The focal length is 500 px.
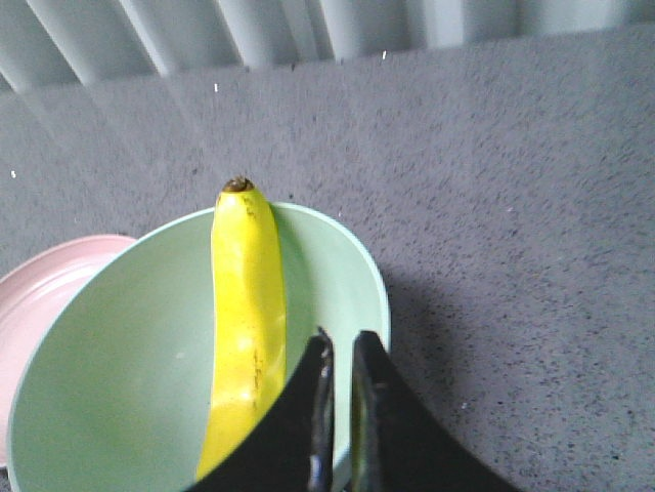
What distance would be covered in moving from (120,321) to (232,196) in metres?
0.116

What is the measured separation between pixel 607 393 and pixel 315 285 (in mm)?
175

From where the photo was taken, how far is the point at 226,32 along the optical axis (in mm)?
644

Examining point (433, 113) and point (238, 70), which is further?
point (238, 70)

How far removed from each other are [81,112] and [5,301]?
1.188 ft

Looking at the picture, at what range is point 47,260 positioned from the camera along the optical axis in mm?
446

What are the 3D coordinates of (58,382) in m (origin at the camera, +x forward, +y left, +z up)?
(0.283, 0.153, -0.082)

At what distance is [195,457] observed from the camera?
0.967 ft

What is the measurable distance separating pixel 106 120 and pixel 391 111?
39.5 centimetres

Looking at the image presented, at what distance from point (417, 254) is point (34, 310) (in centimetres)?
33.3

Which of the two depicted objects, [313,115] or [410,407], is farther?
[313,115]

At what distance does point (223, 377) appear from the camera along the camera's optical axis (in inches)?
11.52

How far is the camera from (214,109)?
62.1cm

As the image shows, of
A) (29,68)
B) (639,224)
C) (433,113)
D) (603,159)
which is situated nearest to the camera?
(639,224)

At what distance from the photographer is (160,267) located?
0.330m

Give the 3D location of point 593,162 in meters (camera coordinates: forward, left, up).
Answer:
(0.399, -0.206, 0.057)

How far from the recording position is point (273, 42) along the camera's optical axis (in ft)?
2.086

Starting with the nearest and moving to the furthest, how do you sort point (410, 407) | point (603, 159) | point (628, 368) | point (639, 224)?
1. point (410, 407)
2. point (628, 368)
3. point (639, 224)
4. point (603, 159)

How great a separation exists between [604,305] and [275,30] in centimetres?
49.3

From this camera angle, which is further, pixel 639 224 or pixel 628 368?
pixel 639 224

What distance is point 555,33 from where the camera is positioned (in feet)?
1.788

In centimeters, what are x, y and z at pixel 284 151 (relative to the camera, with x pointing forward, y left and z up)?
(52.3, 5.0, 8.8)

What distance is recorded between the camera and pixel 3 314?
0.437 metres
